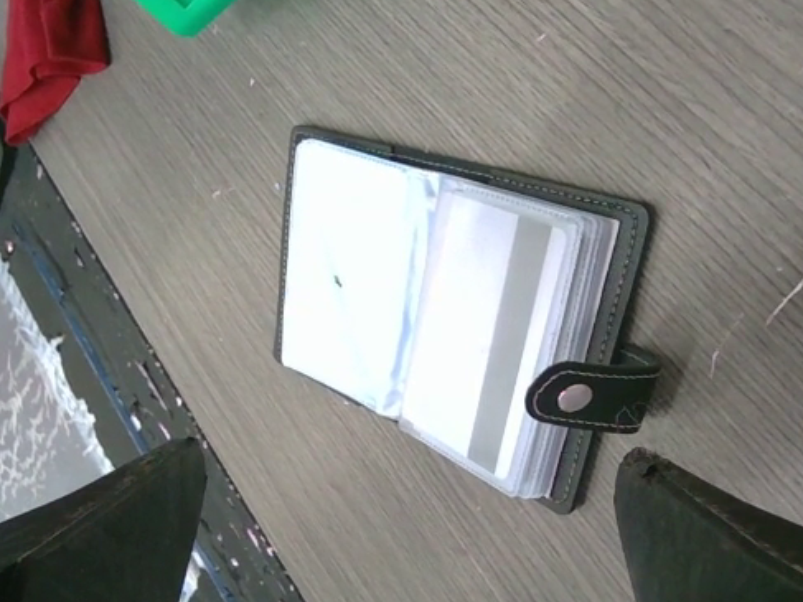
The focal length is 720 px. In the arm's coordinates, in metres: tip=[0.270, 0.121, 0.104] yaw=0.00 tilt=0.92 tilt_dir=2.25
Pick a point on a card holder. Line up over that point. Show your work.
Card holder: at (591, 393)
Going straight down, the gripper lands at: (537, 411)
Gap right in the picture: about 0.011 m
Gap up in the picture: about 0.005 m
Picture right, in the arm's axes = (cos(yaw), sin(yaw)) = (cos(0.00), sin(0.00)) = (1.000, 0.000)
Picture up, in the arm's axes = (-sin(yaw), cos(yaw)) = (0.000, 1.000)
Move = gap right * picture right + gap up * picture up = 0.011 * (1.000, 0.000) + 0.005 * (0.000, 1.000) = (0.011, 0.005) m
Target = tip + move = (0.270, 0.121) + (0.011, 0.005) = (0.281, 0.126) m
Length of the move = sqrt(0.011^2 + 0.005^2) = 0.012 m
Lined up to begin with (within 0.02 m)? 0.012 < 0.02, so yes
